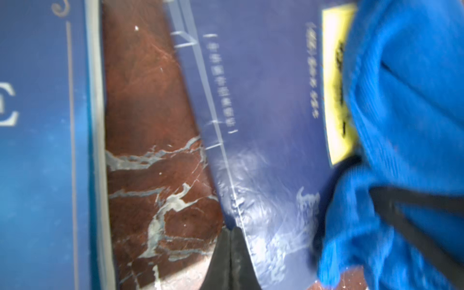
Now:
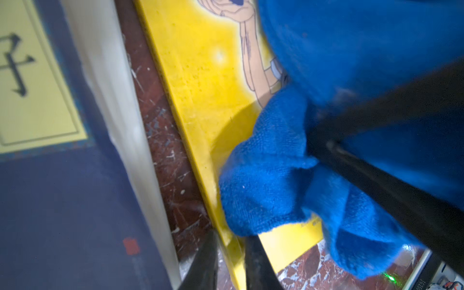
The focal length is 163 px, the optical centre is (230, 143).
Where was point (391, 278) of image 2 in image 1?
out of view
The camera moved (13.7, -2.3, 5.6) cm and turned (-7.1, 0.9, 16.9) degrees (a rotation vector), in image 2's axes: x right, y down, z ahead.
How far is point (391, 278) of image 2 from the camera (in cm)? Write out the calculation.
Match in image 1: out of view, so can't triangulate
Estimated depth ≈ 19.6 cm
